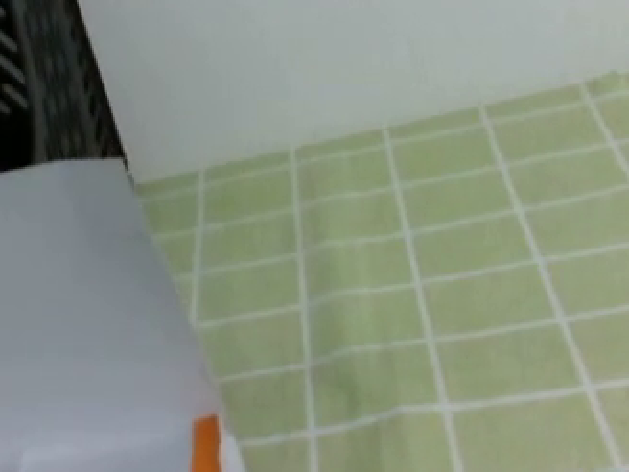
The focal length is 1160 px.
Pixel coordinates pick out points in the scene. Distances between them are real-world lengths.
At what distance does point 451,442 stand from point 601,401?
0.051 m

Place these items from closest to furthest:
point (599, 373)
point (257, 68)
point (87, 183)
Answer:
point (87, 183), point (599, 373), point (257, 68)

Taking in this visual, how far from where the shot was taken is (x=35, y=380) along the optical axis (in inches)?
10.24

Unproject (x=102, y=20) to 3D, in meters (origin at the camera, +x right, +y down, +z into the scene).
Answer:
(-0.102, -0.104, 0.551)

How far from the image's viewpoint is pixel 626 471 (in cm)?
37.8

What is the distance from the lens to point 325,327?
1.525 feet

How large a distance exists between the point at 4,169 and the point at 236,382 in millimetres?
201

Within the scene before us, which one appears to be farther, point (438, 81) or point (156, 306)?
point (438, 81)

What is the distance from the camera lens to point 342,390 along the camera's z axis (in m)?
0.431

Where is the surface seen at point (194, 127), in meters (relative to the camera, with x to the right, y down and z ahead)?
(-0.061, -0.055, 0.586)

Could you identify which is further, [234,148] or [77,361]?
[234,148]

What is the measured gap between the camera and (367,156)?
0.570 meters

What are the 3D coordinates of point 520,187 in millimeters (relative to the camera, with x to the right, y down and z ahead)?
(89, -21, 522)

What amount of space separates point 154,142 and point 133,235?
1.194ft

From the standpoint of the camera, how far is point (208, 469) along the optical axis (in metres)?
0.259

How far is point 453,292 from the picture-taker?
468 millimetres

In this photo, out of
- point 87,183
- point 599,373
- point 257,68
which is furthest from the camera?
point 257,68

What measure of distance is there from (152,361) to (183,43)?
330mm

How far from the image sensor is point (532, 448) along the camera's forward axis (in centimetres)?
39.3

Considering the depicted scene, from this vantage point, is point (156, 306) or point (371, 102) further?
point (371, 102)

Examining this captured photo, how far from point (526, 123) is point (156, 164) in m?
0.184

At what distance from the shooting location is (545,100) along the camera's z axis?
1.897 feet
